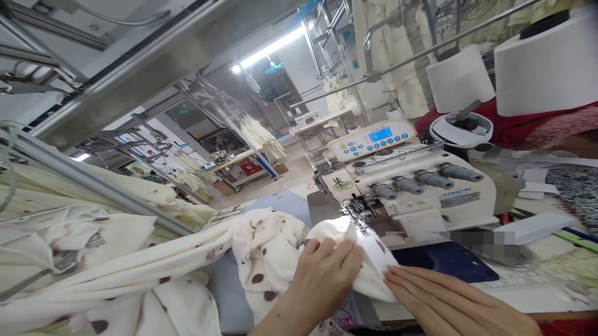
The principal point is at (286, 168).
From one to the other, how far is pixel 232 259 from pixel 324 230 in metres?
0.399

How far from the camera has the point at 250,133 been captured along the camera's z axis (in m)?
2.711

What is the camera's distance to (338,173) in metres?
0.253

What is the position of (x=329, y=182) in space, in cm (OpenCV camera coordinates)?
(7.6, 3.2, 25.9)

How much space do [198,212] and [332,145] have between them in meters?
0.910

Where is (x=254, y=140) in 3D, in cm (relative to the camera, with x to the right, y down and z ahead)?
(-58.9, -68.7, 275.1)

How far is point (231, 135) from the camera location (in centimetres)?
735.0

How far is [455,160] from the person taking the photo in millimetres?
219

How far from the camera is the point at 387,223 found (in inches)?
10.86

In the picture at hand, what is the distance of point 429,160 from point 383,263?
21.3 cm

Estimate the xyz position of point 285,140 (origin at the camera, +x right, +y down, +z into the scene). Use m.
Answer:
(-0.024, -0.996, 3.965)

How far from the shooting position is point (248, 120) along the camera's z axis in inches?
102.69

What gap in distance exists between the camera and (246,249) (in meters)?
0.390

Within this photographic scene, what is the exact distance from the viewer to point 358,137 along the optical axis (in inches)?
11.49

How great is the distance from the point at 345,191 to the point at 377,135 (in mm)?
160

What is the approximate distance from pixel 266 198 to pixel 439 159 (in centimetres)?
65.6

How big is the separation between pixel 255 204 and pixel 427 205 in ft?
2.146

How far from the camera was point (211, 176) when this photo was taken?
3.293 meters
